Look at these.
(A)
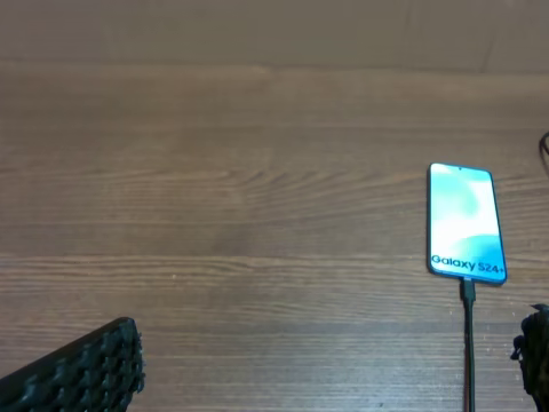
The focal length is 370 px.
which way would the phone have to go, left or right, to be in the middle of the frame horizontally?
left
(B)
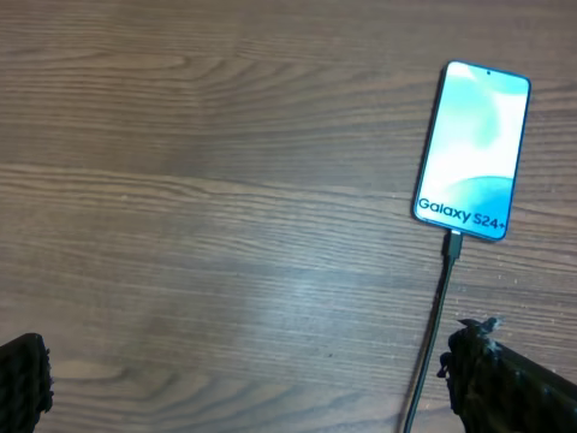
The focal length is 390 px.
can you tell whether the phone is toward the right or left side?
right
